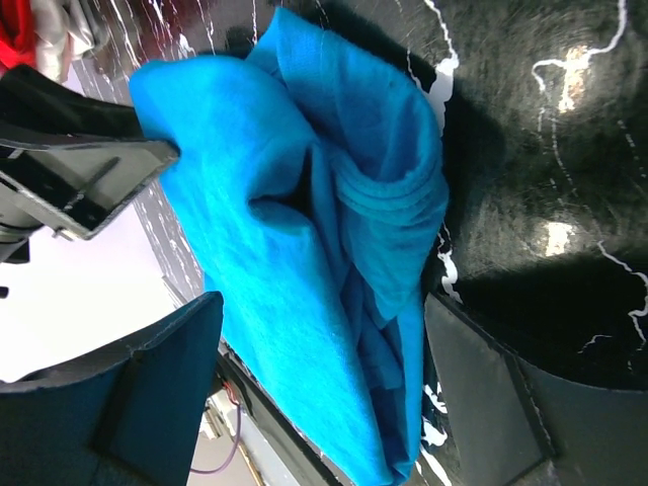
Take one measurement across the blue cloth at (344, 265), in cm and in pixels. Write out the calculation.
Physical size ≈ 18.6 cm
Edges: (255, 47), (419, 446)
Size in the image = √((419 - 255)² + (446 - 47)²) = 431 px
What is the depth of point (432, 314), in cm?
14.0
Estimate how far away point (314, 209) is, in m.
0.125
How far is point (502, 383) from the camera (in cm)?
8.5
